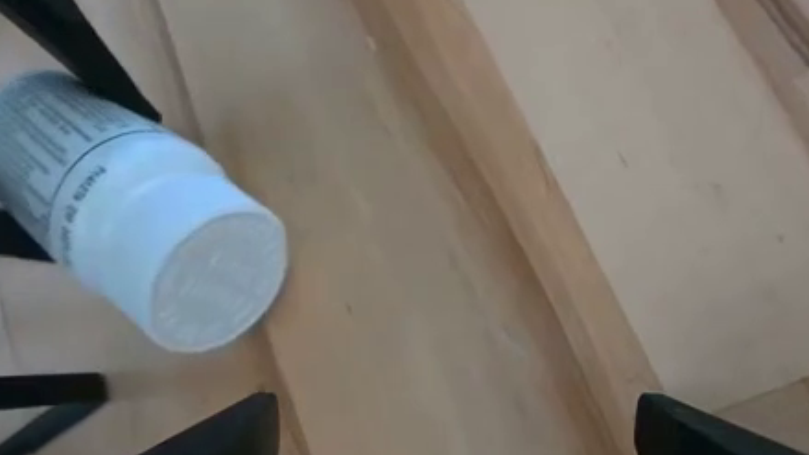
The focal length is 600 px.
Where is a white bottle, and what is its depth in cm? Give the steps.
Pixel: (131, 207)
Edge pixels: (73, 268), (184, 141)
Span in the image = sqrt((184 - 73)**2 + (268 - 141)**2) = 169 px
Physical span ~ 4.3 cm
Distance = focal length * physical span / span in the image = 600 * 4.3 / 169 = 15.3 cm
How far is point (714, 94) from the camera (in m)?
0.120
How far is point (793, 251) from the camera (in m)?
0.112
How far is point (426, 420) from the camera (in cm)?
15.1
